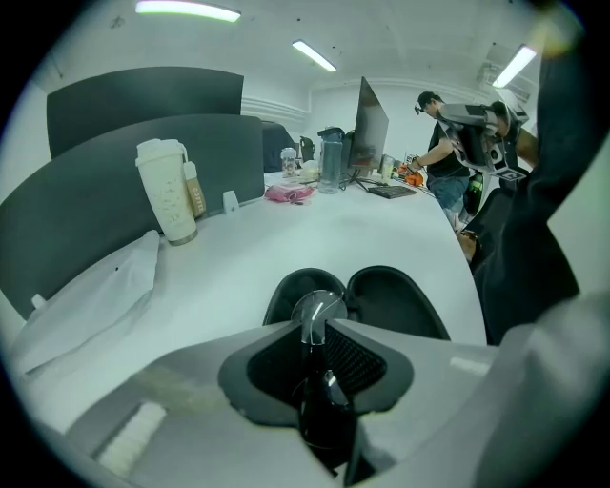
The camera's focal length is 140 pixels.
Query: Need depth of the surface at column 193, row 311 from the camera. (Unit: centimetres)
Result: 13.6 cm
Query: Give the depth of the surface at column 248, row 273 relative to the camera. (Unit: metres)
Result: 0.196 m
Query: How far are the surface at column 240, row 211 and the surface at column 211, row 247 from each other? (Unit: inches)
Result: 6.9 in
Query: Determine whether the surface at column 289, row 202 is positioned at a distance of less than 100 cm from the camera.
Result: Yes
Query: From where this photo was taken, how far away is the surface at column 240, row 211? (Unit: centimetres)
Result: 37.9 cm
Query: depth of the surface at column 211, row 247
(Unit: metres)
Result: 0.237 m
